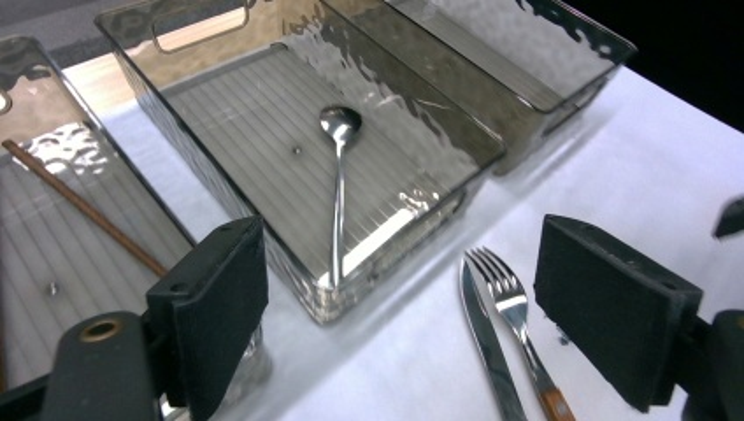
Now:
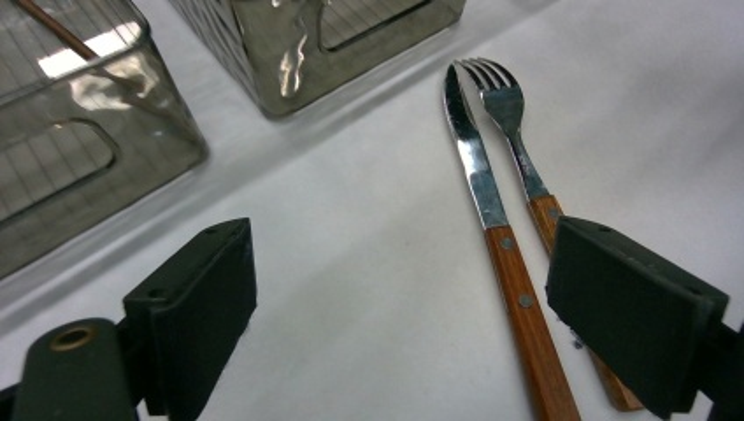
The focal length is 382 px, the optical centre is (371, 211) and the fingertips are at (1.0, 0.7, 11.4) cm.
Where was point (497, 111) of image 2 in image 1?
[507, 311]
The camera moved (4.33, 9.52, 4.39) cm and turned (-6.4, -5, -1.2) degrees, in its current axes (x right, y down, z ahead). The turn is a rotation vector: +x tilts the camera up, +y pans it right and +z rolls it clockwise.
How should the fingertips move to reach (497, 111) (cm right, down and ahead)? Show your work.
In image 1: (507, 311)
Lens distortion: small
With the camera's turn undone = (507, 311) rotated by (6.4, 5, 1.2) degrees = (540, 272)
Parallax in y = 272 - 111 = 161 px
Pixels from centre = 272 - 211 = 61 px
Depth = (focal length * move down - pixels from centre * move ahead) / parallax = (382 * 9.52 - 61 * 4.39) / 161 = (3636.64 - 267.79) / 161 = 3368.85 / 161 = 20.9 cm
Right of the camera = (x - centre x) * depth / focal length = (497 - 371) * 20.9 / 382 = 6.9 cm
Down from the camera = (y - centre y) * depth / focal length = (111 - 211) * 20.9 / 382 = -5.5 cm
From the fingertips = (right, down, depth) - fingertips = (6.9, -5.5, 20.9) - (1.0, 0.7, 11.4) = (5.9, -6.2, 9.5) cm
Between the fingers? no
